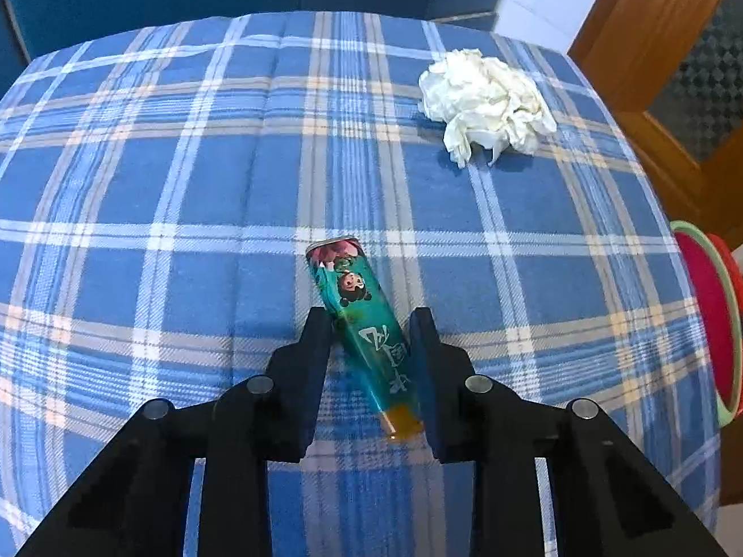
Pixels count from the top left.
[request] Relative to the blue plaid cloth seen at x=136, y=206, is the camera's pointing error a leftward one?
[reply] No
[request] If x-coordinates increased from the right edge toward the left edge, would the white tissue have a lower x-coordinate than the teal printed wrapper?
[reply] Yes
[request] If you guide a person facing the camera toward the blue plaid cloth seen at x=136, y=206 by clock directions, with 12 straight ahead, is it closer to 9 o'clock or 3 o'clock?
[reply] 3 o'clock
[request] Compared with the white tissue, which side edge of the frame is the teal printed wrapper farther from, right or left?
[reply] Right
